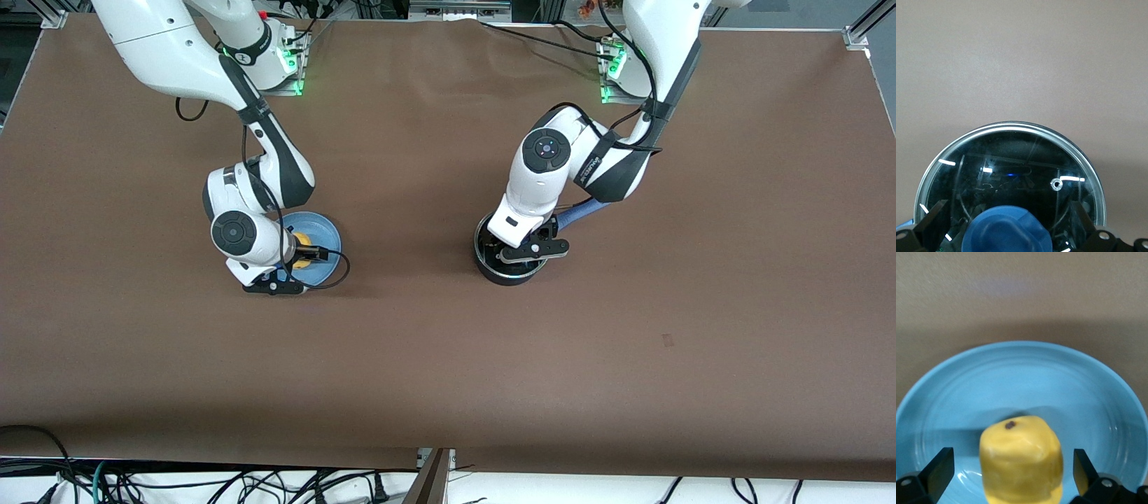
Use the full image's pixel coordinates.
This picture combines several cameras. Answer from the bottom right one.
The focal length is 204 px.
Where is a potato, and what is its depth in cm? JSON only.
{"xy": [1021, 459], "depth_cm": 13.6}
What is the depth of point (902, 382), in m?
0.155
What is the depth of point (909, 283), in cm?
13.4
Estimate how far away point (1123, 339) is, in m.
0.152
